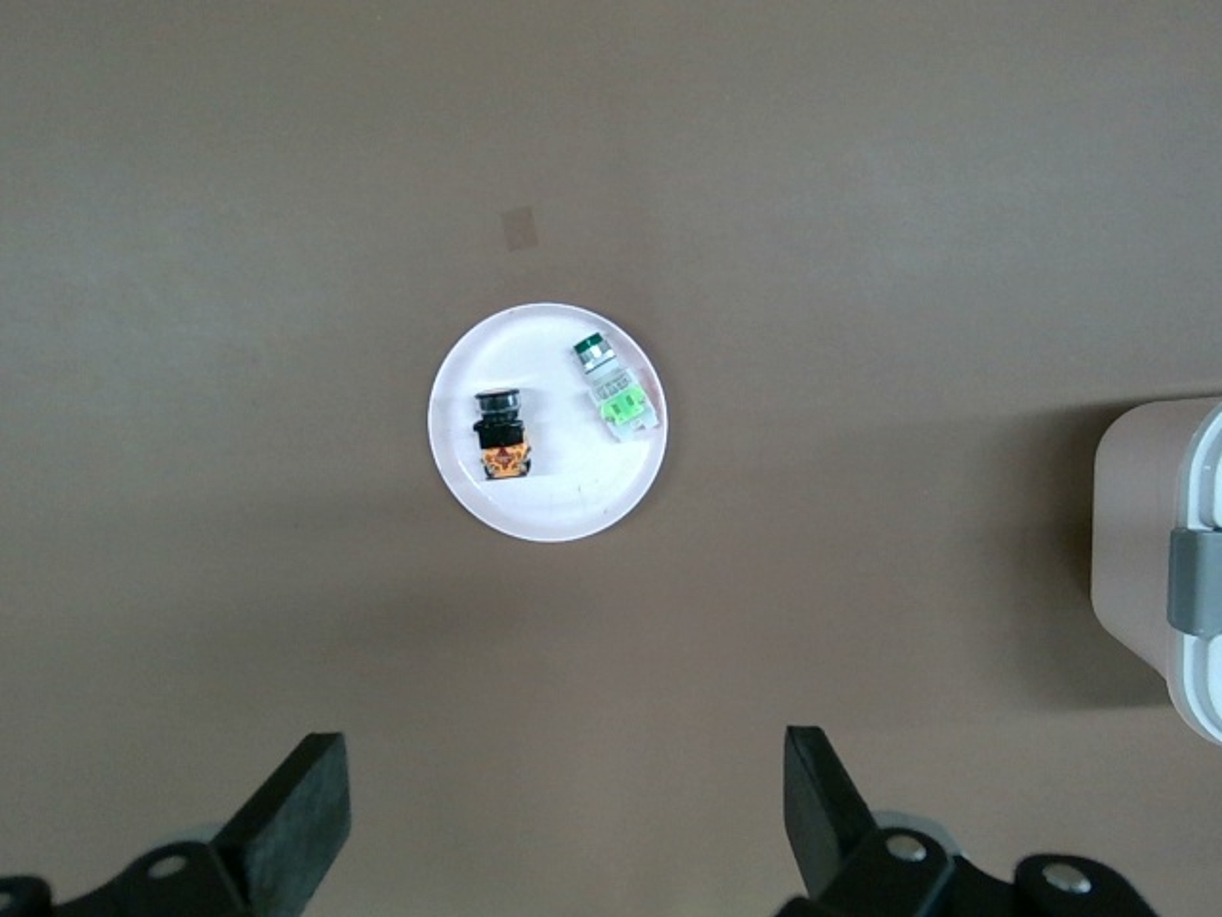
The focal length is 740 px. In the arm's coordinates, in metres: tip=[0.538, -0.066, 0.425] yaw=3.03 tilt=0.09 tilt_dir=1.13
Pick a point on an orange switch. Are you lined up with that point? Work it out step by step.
Orange switch: pixel (503, 434)
Where the gripper would land: (620, 452)
Gap right in the image ~ -0.087 m
Gap up in the image ~ 0.017 m
Image right, in the arm's axes = (cos(yaw), sin(yaw)) = (cos(3.03), sin(3.03)) = (-0.994, 0.111)
Image up, in the arm's axes = (-sin(yaw), cos(yaw)) = (-0.111, -0.994)
Move = gap right * image right + gap up * image up = -0.087 * (-0.994, 0.111) + 0.017 * (-0.111, -0.994) = (0.085, -0.027) m
New position = tip + move = (0.538, -0.066) + (0.085, -0.027) = (0.623, -0.093) m
Distance to move = sqrt(0.085**2 + (-0.027)**2) = 0.089 m
Lined up (within 0.02 m)? 0.089 >= 0.02, so no
